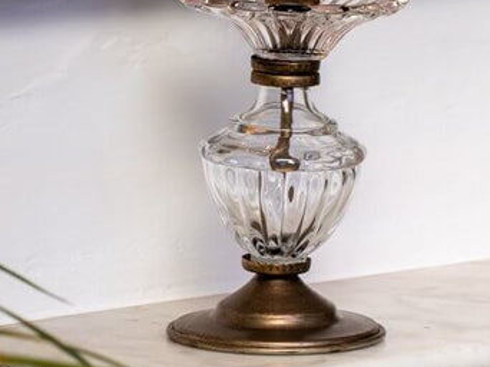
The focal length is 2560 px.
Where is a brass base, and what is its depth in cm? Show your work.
Pixel: (275, 320)
Edges: (175, 320), (381, 326)
Apparent size = √((381 − 175)² + (326 − 320)²) = 206 px
Actual size ≈ 9.5 cm
Depth = focal length × actual size / apparent size = 2560 × 9.5 / 206 = 118.1 cm
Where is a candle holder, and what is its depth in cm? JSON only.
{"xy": [281, 168], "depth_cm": 117.0}
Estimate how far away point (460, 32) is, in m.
1.334
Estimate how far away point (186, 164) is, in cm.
126.4
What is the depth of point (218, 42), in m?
1.272
